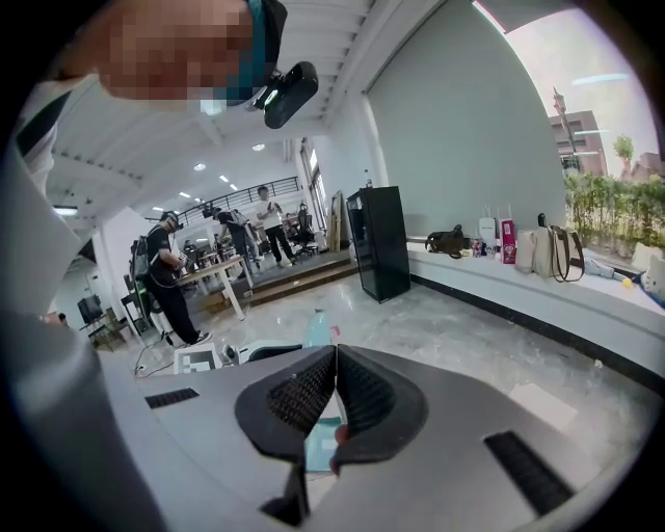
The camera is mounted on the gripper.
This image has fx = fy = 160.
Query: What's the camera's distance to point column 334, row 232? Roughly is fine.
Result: Point column 334, row 232 sits about 3.3 m away.
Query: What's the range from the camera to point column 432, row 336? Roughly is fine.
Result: 0.9 m from the camera.
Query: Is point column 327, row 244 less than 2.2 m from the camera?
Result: No.
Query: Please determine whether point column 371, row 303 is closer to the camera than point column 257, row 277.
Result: Yes.
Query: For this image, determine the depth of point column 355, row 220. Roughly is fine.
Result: Depth: 1.5 m.
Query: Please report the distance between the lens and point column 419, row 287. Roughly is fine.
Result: 1.6 m, roughly.
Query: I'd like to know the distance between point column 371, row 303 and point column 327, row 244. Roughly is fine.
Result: Close to 2.3 m.
